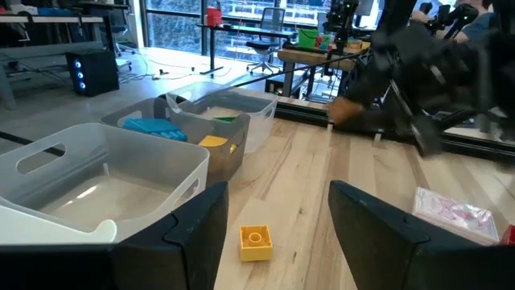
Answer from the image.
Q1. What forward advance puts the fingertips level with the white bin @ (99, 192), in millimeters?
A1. 211 millimeters

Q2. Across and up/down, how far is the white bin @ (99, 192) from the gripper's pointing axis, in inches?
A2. 9 inches left, 5 inches down

